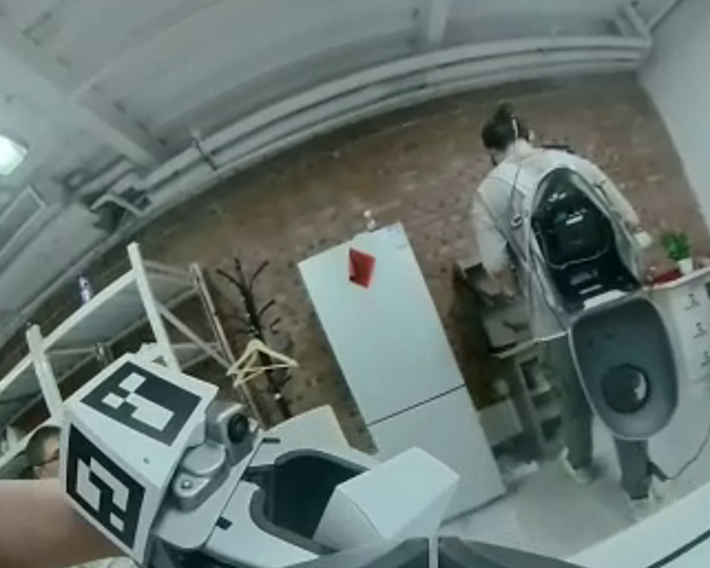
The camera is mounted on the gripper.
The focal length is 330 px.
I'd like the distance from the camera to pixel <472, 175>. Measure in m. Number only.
2.19
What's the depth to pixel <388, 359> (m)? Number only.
1.50
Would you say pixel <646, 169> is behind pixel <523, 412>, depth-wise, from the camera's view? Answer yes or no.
yes
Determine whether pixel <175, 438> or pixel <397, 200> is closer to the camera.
pixel <175, 438>
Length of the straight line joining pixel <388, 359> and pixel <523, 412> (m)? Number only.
0.92
